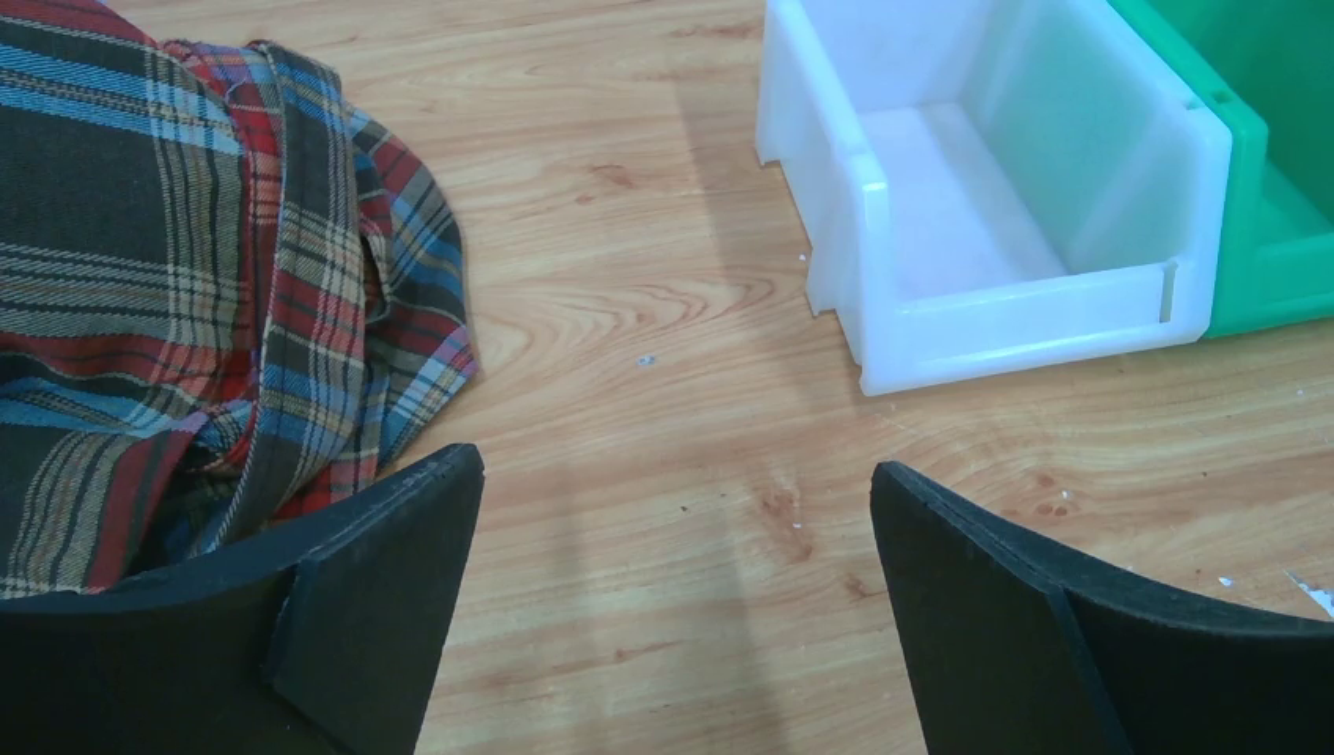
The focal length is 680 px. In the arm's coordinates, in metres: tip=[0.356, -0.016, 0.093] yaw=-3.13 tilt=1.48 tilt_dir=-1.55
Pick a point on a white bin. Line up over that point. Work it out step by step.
White bin: pixel (998, 145)
Going straight down, the gripper lands at: (691, 590)
Gap right in the image: about 0.140 m
Gap up in the image: about 0.201 m
Image right, in the arm's axes = (cos(yaw), sin(yaw)) = (cos(-3.13), sin(-3.13)) = (-1.000, -0.012)
Image up, in the arm's axes = (-sin(yaw), cos(yaw)) = (0.012, -1.000)
Move = gap right * image right + gap up * image up = 0.140 * (-1.000, -0.012) + 0.201 * (0.012, -1.000) = (-0.138, -0.203) m
New position = tip + move = (0.356, -0.016) + (-0.138, -0.203) = (0.218, -0.219) m
Length of the move = sqrt((-0.138)^2 + (-0.203)^2) = 0.245 m
Lined up already (within 0.02 m)? 0.245 >= 0.02, so no
